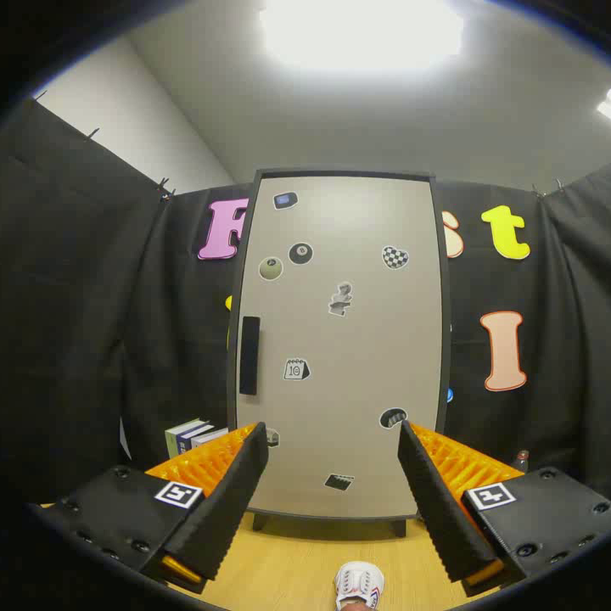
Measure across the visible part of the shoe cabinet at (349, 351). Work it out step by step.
True size ≈ 37.3 cm
Edge pixels: (232, 347), (447, 355)
Size in the image = √((447 - 232)² + (355 - 347)²) = 215 px
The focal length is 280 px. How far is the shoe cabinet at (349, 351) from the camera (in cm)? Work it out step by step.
Depth = focal length × true size / size in the image = 280 × 37.3 / 215 = 48.6 cm
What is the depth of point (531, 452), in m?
0.721
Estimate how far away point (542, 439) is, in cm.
71.8
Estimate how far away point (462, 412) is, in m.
0.812
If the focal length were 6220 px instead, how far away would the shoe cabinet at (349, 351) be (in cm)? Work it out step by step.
Depth = focal length × true size / size in the image = 6220 × 37.3 / 215 = 1079.1 cm
